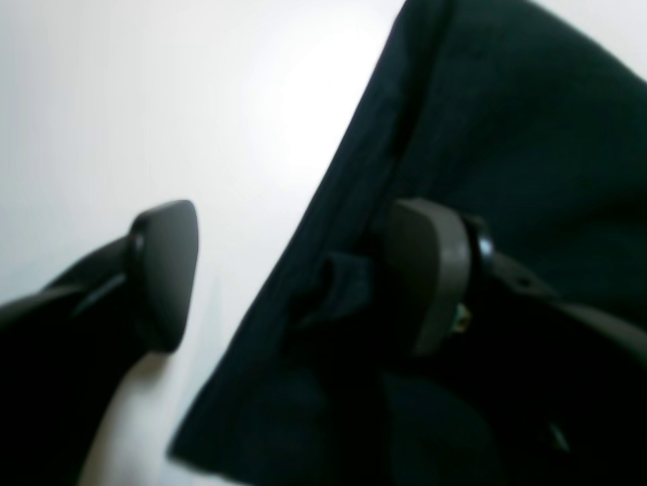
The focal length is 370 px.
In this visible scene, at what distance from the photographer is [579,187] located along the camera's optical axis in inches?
5.61

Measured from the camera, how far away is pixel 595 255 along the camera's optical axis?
139mm

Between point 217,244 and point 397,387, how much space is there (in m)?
0.082

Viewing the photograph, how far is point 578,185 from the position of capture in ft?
0.467

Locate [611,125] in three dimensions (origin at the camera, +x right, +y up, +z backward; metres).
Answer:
(0.110, 0.045, -0.148)

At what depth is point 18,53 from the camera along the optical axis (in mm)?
137

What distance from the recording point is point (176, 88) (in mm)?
145

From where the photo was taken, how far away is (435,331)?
0.273 feet

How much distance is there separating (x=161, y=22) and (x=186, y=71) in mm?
24

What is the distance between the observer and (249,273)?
0.457 feet

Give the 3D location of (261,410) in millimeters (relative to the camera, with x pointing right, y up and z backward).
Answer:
(-20, -54, -116)

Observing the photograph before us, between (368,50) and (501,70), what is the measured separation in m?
0.052

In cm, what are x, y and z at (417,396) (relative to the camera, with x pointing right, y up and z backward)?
(3.0, -4.9, -11.9)

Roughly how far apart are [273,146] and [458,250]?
3.68 inches

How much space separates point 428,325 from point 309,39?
0.129m

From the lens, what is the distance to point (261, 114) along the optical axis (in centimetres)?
14.8

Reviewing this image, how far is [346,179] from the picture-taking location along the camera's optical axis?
130mm
